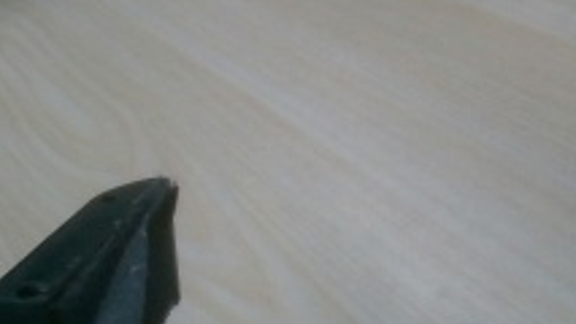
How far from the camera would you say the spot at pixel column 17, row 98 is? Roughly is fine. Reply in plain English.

In this image, the depth of the spot at pixel column 17, row 98 is roughly 252 millimetres.

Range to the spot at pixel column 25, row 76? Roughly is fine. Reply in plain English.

The distance between the lens and the spot at pixel column 25, row 76 is 261 millimetres.

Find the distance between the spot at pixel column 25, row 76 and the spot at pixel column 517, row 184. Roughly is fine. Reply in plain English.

The 3D distance between the spot at pixel column 25, row 76 and the spot at pixel column 517, row 184 comes to 206 millimetres.

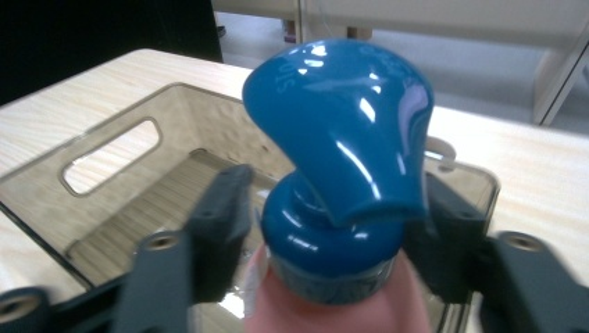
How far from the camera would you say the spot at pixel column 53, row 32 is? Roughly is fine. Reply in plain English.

In this image, the depth of the spot at pixel column 53, row 32 is roughly 921 millimetres.

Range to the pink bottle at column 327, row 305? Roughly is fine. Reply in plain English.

The distance between the lens and the pink bottle at column 327, row 305 is 68 millimetres.

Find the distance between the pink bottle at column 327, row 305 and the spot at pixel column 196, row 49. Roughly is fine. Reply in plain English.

The 3D distance between the pink bottle at column 327, row 305 and the spot at pixel column 196, row 49 comes to 1417 millimetres.

